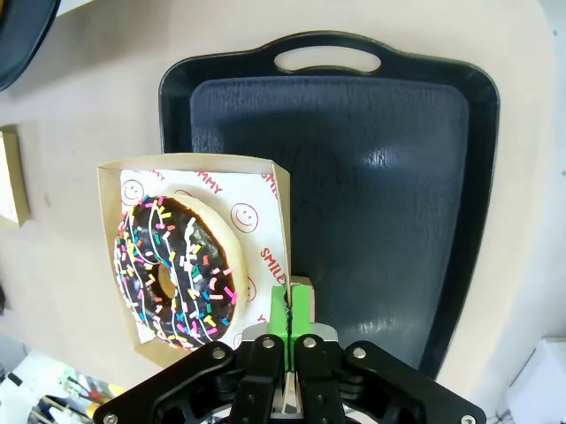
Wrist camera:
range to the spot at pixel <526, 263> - 272 mm.
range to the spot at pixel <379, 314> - 317 mm.
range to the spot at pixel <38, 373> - 616 mm.
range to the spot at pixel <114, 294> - 383 mm.
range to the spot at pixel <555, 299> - 1117 mm.
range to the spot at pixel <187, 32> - 254 mm.
